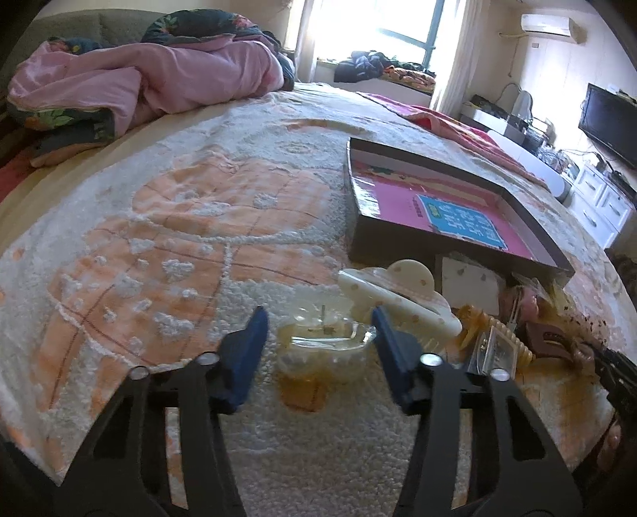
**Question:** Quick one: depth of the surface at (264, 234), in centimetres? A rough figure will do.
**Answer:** about 19 cm

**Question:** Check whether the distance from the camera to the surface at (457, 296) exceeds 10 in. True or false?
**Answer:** false

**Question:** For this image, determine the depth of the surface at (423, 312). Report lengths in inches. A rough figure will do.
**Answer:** about 5 in

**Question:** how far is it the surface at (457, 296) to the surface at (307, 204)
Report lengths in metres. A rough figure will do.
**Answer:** about 0.16 m

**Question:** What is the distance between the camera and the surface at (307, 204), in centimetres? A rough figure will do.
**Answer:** about 24 cm

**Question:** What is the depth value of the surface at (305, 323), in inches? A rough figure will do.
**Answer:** about 4 in

